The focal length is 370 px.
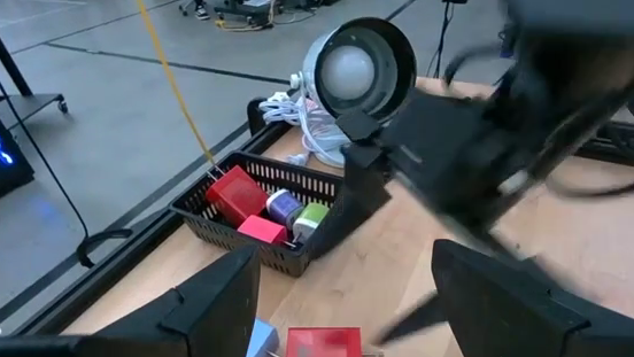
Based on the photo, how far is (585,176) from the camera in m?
0.437

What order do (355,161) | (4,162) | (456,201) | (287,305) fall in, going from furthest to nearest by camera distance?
1. (4,162)
2. (287,305)
3. (355,161)
4. (456,201)

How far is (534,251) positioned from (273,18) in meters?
4.571

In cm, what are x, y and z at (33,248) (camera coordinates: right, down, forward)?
(-127.0, 31.4, 161.8)

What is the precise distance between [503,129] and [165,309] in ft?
0.535

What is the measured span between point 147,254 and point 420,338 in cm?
27.9

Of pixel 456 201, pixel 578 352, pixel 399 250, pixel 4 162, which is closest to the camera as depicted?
pixel 578 352

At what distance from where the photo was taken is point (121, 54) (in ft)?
12.555

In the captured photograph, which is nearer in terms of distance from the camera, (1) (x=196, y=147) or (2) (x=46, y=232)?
(2) (x=46, y=232)

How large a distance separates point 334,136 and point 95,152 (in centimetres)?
230.5

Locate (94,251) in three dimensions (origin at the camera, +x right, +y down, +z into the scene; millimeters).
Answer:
(-891, 295, 1456)

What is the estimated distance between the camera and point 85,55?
3.890 meters

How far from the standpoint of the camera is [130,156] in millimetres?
2215

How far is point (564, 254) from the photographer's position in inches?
13.79

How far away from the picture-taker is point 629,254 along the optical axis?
1.130 ft

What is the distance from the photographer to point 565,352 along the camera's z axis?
58 mm

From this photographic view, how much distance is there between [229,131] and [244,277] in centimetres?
238.4

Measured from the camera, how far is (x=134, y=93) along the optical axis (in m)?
2.991

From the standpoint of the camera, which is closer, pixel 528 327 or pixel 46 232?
pixel 528 327

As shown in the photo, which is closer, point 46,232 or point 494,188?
point 494,188

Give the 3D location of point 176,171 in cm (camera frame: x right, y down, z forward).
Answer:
(-78.4, -3.8, 205.5)

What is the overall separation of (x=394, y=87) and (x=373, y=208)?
0.197m

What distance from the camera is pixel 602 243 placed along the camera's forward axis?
1.170ft
